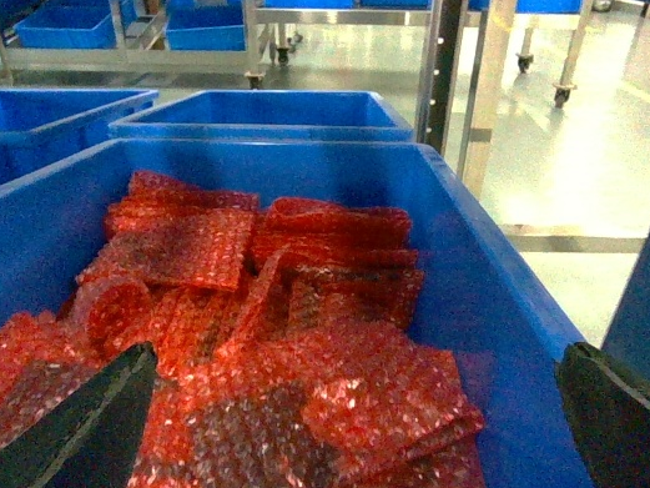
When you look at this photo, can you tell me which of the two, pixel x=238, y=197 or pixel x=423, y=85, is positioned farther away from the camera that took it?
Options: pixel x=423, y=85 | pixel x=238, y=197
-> pixel x=423, y=85
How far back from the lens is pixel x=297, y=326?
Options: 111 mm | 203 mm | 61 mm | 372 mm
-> 372 mm
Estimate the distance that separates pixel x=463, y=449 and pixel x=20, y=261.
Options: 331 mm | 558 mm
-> 331 mm
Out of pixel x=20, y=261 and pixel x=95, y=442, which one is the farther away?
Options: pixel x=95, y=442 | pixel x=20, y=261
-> pixel x=20, y=261
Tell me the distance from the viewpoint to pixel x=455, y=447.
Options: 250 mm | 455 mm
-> 250 mm
